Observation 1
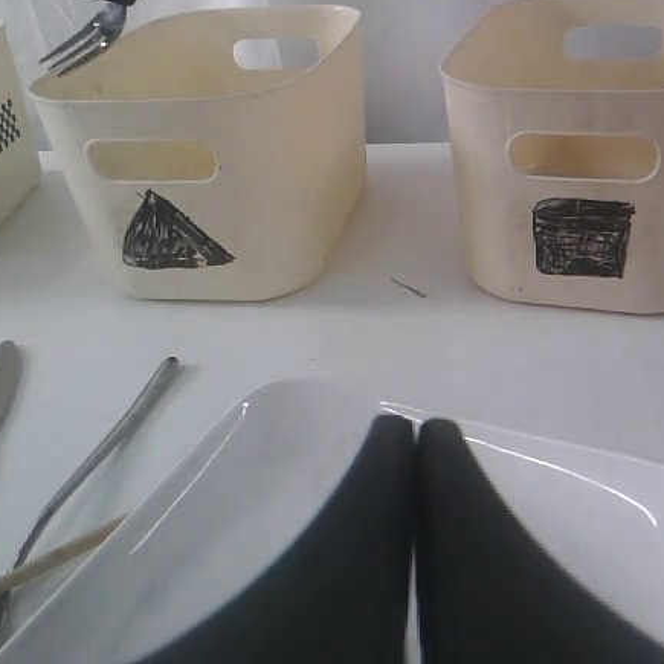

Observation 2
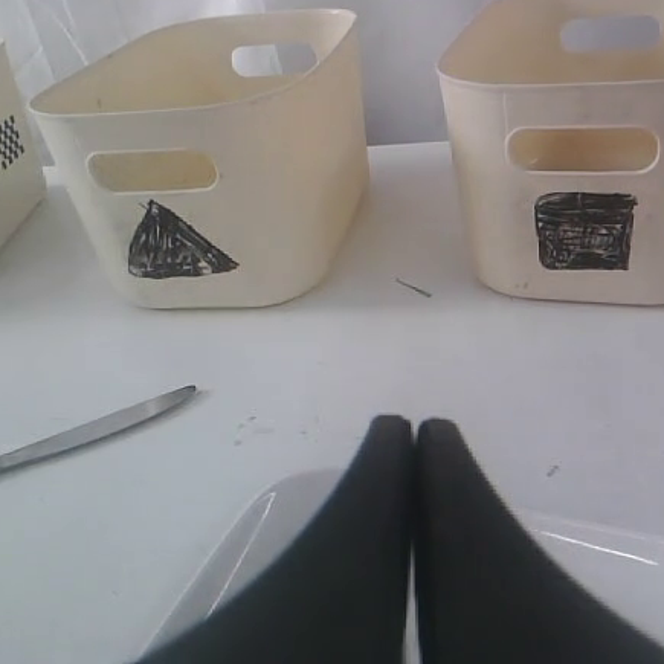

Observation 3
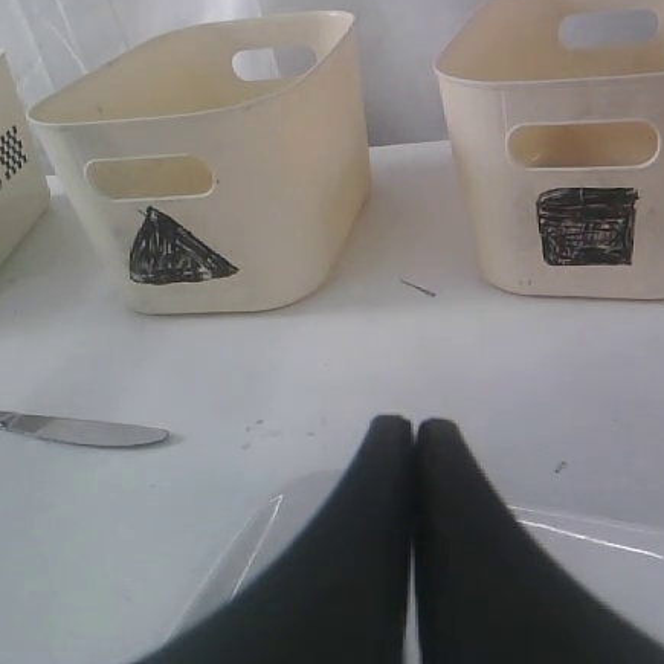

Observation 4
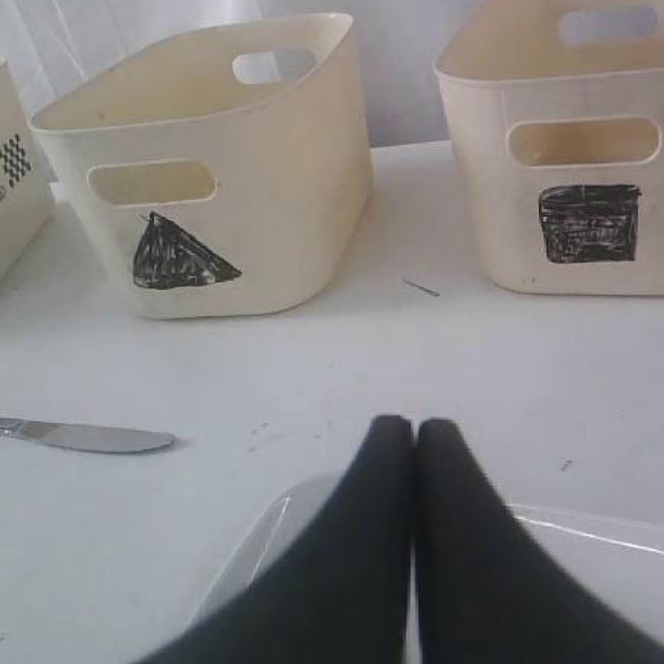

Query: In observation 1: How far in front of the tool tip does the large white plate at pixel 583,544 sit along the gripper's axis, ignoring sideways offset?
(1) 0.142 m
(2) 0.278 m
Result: 1
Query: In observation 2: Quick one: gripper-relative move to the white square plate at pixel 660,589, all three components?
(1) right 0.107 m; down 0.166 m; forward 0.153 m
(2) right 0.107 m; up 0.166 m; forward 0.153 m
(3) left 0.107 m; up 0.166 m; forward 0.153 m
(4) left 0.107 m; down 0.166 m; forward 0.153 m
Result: 1
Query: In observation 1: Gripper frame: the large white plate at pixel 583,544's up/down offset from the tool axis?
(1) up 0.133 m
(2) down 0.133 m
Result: 2
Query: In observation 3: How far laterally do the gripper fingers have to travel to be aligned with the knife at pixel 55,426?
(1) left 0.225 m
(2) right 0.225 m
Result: 1
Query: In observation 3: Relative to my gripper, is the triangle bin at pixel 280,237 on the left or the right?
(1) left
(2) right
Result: 1
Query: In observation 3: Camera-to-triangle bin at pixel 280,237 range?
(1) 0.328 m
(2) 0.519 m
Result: 2
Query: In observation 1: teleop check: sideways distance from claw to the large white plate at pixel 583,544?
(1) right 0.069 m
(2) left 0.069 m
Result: 1
